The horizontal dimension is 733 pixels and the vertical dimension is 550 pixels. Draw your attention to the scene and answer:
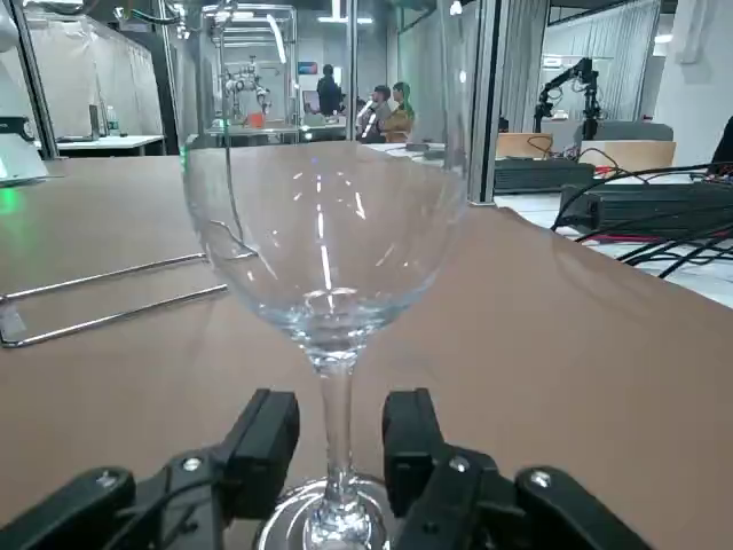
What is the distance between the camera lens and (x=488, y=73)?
70.7 centimetres

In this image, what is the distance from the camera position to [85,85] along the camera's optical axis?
378.0 cm

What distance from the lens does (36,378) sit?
0.937 ft

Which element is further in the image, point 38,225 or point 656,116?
point 656,116

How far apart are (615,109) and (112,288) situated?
5967mm

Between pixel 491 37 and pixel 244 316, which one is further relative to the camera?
pixel 491 37

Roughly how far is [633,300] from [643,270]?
91 millimetres

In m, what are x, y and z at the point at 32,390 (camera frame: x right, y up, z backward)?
(-0.211, -0.069, -0.275)

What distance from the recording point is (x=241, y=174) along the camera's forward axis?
0.337 feet

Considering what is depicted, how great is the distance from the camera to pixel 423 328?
0.35 m

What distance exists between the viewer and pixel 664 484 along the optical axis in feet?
0.66

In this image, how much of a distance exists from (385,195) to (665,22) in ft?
20.05

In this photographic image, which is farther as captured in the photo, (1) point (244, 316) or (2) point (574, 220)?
(2) point (574, 220)

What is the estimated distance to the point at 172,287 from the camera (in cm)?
43.8

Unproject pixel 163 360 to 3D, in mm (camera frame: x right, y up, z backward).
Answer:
(-145, -56, -308)

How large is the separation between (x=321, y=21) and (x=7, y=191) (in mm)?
1172

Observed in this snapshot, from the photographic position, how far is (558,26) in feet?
17.31
